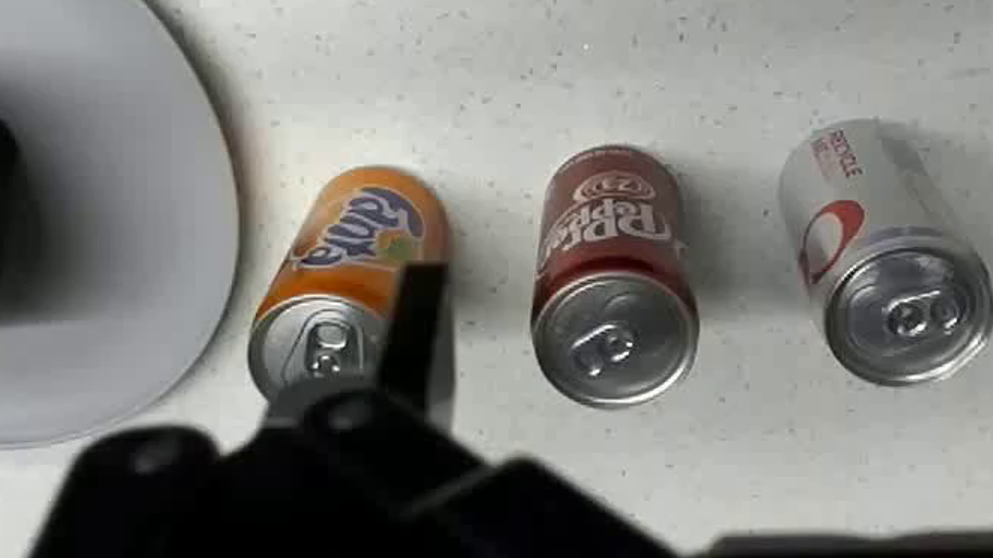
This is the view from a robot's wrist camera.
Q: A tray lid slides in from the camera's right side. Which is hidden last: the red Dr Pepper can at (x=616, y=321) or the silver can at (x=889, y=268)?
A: the red Dr Pepper can
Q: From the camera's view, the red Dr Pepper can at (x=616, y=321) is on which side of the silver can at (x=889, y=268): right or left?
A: left
